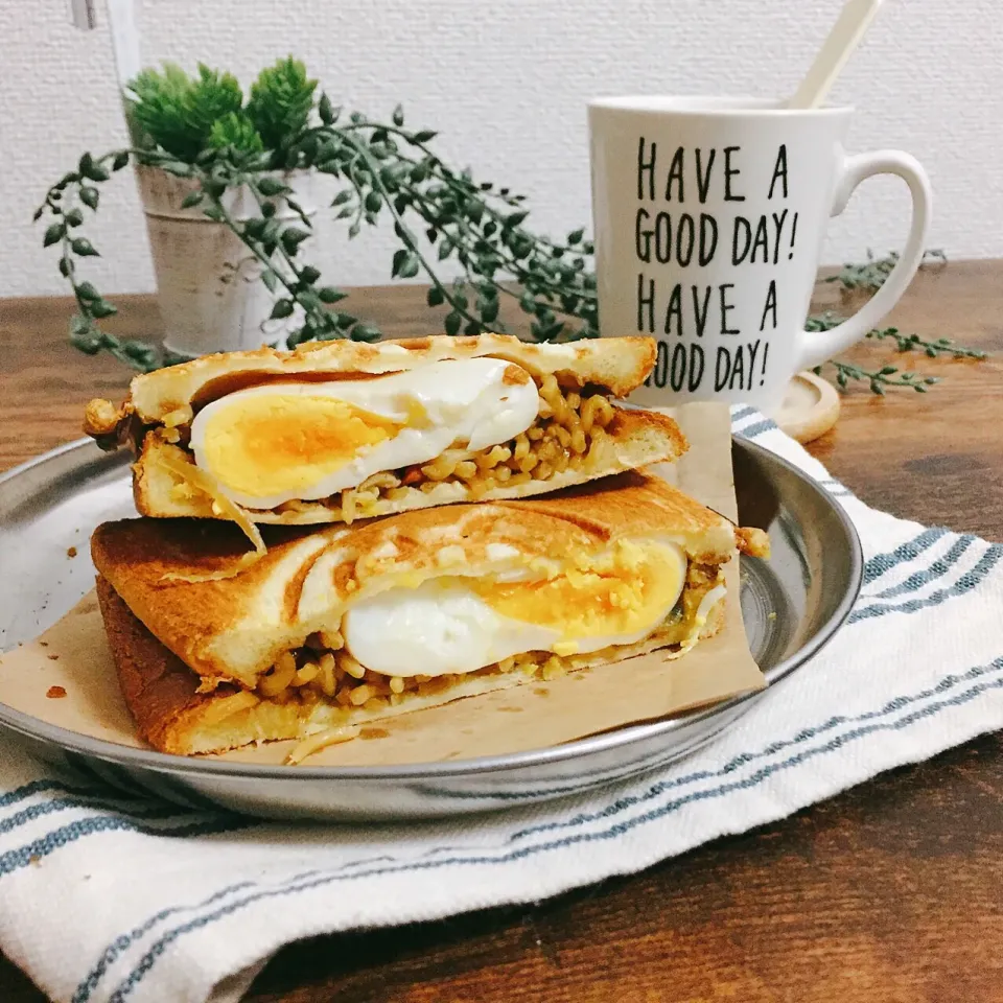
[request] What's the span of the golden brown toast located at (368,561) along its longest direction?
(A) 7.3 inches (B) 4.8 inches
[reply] B
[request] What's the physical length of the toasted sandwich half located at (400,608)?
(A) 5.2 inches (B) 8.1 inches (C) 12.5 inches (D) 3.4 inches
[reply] A
